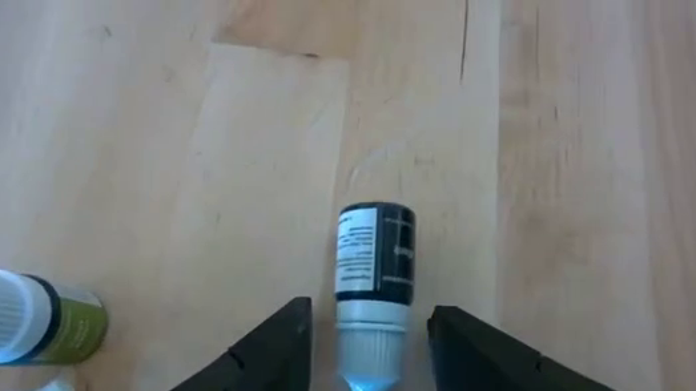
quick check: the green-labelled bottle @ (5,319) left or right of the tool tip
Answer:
Left.
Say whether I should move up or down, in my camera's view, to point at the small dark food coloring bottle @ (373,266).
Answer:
Up.
